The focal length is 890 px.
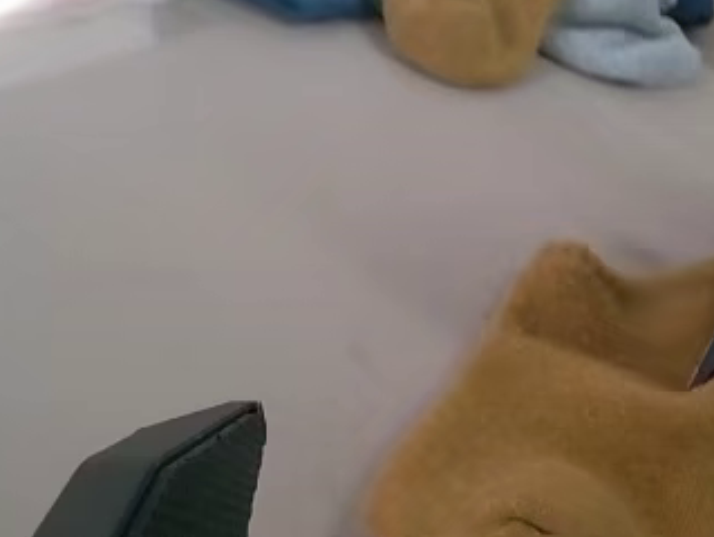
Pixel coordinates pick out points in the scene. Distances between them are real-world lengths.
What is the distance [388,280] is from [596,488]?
0.303 ft

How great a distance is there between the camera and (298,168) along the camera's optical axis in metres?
0.290

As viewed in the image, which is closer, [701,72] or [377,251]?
[377,251]

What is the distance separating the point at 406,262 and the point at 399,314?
24mm

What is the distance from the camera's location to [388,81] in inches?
14.03

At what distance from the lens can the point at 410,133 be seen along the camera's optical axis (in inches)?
12.80

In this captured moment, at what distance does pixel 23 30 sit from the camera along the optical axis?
0.332m

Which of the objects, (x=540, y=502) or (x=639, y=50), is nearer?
(x=540, y=502)

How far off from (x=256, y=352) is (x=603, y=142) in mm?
195

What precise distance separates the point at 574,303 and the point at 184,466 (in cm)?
17.5

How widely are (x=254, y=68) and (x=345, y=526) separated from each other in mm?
209

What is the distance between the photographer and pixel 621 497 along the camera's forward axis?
0.600ft

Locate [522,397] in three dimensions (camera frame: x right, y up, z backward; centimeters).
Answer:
(3.9, -3.0, -20.5)

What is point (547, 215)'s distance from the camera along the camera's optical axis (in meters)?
0.296

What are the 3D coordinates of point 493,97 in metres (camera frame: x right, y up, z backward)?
(0.056, 0.070, -0.365)

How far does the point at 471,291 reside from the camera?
0.828 ft

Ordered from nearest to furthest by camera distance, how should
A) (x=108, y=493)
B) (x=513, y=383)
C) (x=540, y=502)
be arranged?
(x=108, y=493), (x=540, y=502), (x=513, y=383)

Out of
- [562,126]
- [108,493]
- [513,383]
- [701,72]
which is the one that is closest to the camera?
[108,493]

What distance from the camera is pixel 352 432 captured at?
0.201 m

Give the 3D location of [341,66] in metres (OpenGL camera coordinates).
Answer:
(-0.005, 0.079, -0.358)

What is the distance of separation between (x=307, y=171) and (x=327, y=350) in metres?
0.085

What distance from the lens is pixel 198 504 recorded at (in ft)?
0.272
